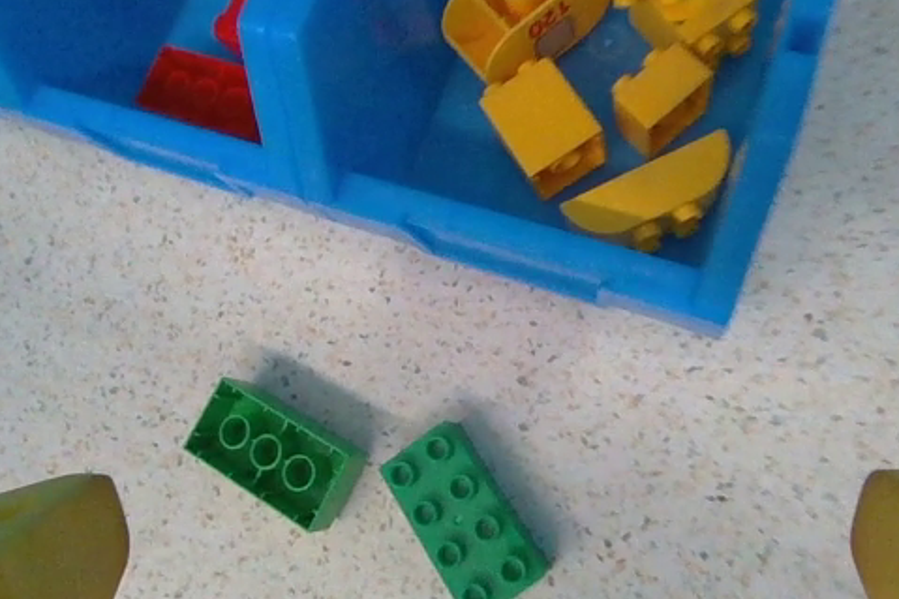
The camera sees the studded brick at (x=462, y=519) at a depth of 259 millimetres.
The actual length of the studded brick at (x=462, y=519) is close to 63 millimetres.
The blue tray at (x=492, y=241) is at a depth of 245 millimetres.
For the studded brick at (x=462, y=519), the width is 33 millimetres.
